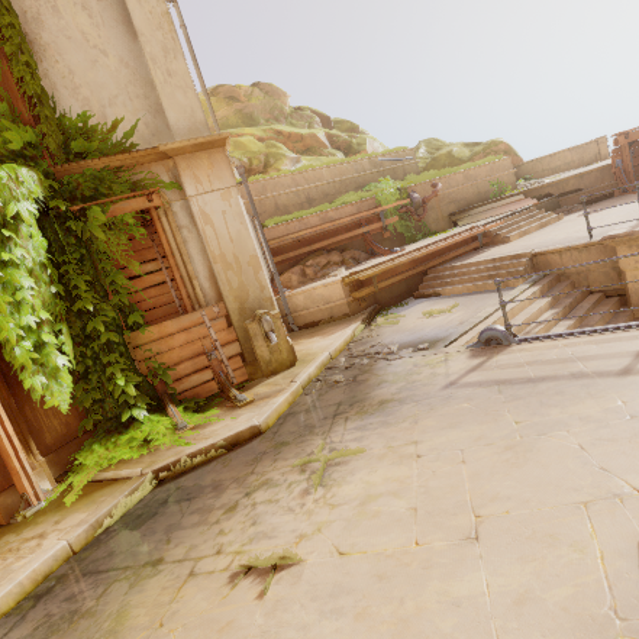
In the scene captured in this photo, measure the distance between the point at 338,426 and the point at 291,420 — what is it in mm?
976

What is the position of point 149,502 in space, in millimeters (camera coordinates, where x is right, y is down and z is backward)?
(-2070, 2234, -5654)

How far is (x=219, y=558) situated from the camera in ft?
13.5

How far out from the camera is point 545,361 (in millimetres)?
6052

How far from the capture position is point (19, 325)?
6.42 m

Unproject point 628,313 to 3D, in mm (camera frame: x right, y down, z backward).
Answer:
(6426, -118, -9579)

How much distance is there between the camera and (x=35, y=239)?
685 cm

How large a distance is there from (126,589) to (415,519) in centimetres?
263

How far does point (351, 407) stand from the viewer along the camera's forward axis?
6.58 metres

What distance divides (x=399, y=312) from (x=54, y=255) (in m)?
7.80

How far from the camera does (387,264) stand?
41.0 feet

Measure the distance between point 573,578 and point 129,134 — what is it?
344 inches

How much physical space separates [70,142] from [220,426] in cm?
531

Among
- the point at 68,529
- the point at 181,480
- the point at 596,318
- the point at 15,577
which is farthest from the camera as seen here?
the point at 596,318

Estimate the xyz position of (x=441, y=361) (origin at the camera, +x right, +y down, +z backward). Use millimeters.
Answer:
(1926, 666, -7292)

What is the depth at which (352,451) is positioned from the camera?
5186 mm

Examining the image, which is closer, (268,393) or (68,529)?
(68,529)

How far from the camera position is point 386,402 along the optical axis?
21.0 feet

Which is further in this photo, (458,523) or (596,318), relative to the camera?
(596,318)

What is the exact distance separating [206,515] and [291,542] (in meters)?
1.34

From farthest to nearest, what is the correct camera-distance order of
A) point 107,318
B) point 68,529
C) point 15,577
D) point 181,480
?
point 107,318 → point 181,480 → point 68,529 → point 15,577

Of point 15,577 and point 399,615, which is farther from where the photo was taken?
point 15,577

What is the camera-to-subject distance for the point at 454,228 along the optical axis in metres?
16.4
